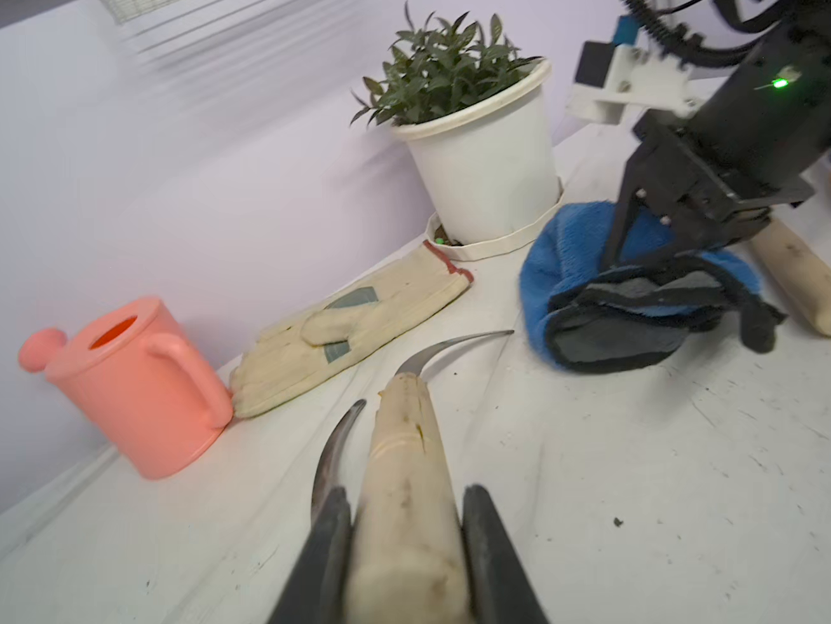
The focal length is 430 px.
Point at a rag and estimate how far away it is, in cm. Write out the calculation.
Pixel: (610, 320)
Edges: (521, 297), (750, 268)
Span in the image = sqrt((750 - 521)^2 + (297 - 268)^2) = 231 px
Actual span ≈ 14.3 cm
Distance from the camera = focal length * actual span / span in the image = 430 * 14.3 / 231 = 26.6 cm
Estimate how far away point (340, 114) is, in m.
0.51
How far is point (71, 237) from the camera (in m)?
0.43
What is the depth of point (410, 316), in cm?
39.4
